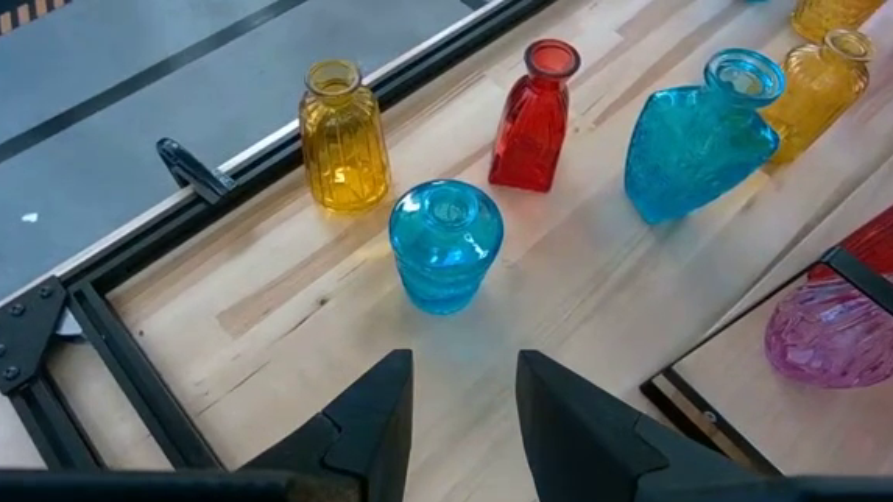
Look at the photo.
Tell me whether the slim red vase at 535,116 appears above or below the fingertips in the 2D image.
above
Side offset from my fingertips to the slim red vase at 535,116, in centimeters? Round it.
right by 7 cm
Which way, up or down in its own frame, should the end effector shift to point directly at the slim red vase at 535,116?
up
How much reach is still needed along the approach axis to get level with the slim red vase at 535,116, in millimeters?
281 mm
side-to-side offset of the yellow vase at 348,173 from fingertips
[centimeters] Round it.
left by 7 cm
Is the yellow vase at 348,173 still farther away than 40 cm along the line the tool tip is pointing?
no
